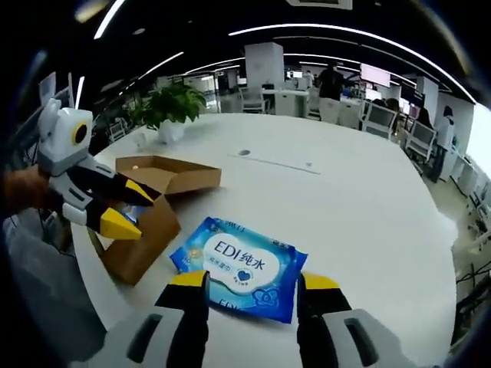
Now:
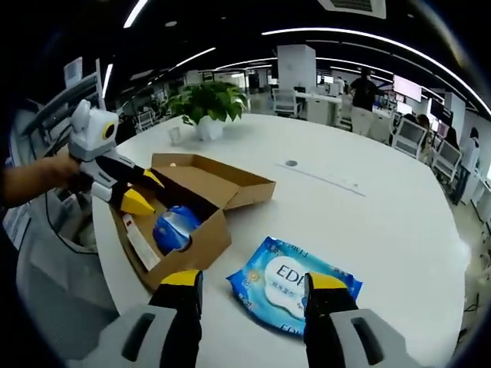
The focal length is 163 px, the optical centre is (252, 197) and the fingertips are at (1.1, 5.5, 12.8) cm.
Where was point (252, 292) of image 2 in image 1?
[192, 268]
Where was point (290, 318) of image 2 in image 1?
[228, 293]
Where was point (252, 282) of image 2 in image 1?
[192, 259]
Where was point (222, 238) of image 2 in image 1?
[168, 222]
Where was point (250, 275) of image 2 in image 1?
[191, 252]
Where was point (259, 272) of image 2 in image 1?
[200, 249]
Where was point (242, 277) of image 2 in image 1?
[183, 254]
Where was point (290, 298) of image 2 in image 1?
[226, 272]
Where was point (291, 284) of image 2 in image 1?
[228, 258]
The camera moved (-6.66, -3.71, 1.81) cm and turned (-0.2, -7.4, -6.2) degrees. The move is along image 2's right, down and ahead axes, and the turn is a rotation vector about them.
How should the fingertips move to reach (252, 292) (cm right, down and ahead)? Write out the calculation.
Match in image 1: (192, 268)
Lens distortion: too large to triangulate
Estimated depth ≈ 18.9 cm
Right of the camera ≈ -0.1 cm
Down from the camera ≈ 12.6 cm
From the fingertips = (right, down, depth) − fingertips = (-0.1, 12.6, 18.9) − (1.1, 5.5, 12.8) = (-1.2, 7.1, 6.1) cm
If I closed now, would that point be between the fingertips? no
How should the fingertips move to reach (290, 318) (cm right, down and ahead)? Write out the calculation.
Match in image 1: (228, 293)
Lens distortion: too large to triangulate
Estimated depth ≈ 15.7 cm
Right of the camera ≈ 4.7 cm
Down from the camera ≈ 15.1 cm
From the fingertips = (right, down, depth) − fingertips = (4.7, 15.1, 15.7) − (1.1, 5.5, 12.8) = (3.6, 9.6, 2.9) cm
If I closed now, would that point be between the fingertips? no
